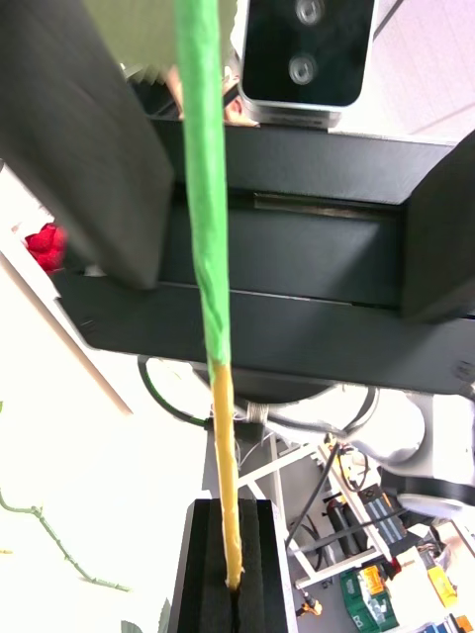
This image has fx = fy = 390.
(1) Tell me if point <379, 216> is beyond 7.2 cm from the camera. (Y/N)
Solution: Y
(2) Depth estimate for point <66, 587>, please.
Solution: It's 32.9 cm away.
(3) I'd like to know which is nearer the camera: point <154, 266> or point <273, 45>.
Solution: Going with point <154, 266>.
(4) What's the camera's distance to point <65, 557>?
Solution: The depth is 34.3 cm.
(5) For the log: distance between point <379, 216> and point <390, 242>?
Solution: I'd say 0.8 cm.
